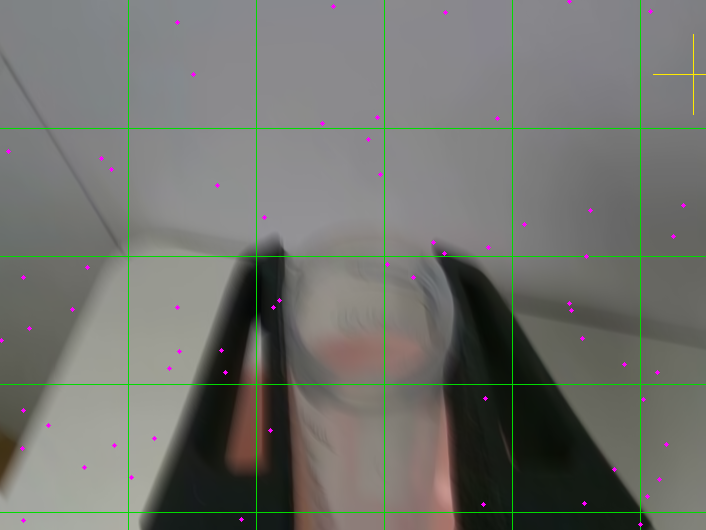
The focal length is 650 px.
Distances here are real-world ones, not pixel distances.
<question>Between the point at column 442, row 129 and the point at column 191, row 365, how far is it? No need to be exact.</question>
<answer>176 mm</answer>
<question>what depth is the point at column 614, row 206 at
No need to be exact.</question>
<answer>254 mm</answer>
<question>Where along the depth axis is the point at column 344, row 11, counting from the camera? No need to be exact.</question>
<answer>205 mm</answer>
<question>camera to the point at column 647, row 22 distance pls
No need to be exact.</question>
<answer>187 mm</answer>
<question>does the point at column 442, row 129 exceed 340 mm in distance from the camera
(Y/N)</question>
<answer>N</answer>
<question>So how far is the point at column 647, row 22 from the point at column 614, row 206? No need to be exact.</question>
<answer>82 mm</answer>
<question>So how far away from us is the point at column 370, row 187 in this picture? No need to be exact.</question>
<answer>277 mm</answer>
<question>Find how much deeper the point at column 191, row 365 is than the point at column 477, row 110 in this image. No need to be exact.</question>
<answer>98 mm</answer>
